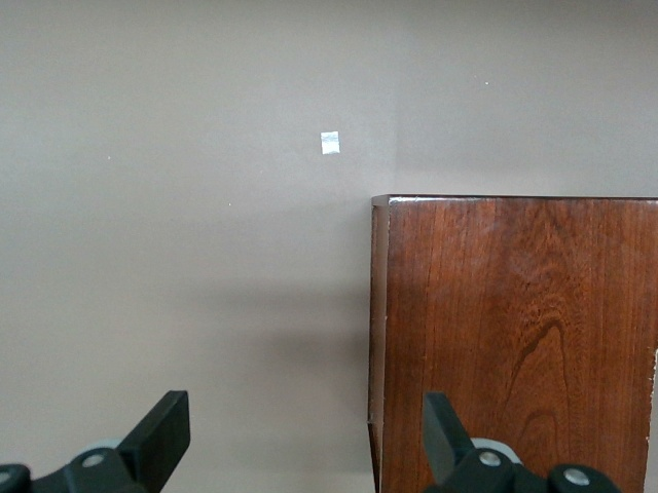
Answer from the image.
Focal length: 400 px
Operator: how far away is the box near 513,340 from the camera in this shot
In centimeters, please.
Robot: Approx. 37 cm.
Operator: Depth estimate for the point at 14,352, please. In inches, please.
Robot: Approx. 23 in.
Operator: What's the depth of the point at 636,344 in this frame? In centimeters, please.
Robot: Approx. 37 cm.
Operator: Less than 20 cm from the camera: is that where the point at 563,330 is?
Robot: No.
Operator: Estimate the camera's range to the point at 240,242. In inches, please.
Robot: Approx. 23 in.
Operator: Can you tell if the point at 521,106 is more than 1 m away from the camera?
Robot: No.
